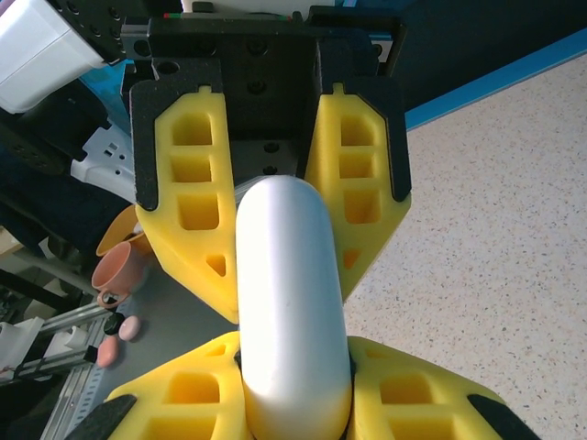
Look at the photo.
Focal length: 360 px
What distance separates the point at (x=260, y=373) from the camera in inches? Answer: 2.5
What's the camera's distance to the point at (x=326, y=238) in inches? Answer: 3.0
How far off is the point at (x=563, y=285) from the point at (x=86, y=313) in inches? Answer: 35.5
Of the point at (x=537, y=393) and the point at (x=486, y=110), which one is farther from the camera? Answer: point at (x=486, y=110)
